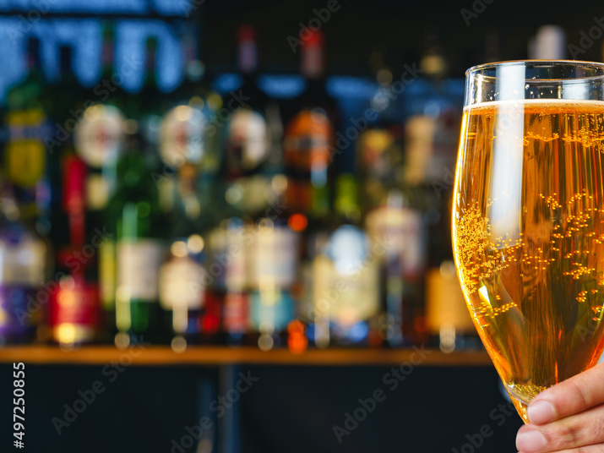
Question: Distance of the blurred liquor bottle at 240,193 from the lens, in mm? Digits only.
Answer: 1453

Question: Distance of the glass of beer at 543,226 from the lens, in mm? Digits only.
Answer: 578

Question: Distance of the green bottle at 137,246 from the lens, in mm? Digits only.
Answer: 1360

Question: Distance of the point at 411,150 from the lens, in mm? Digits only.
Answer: 1468

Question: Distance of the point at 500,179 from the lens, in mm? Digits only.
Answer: 586

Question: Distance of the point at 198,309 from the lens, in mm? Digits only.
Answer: 1388

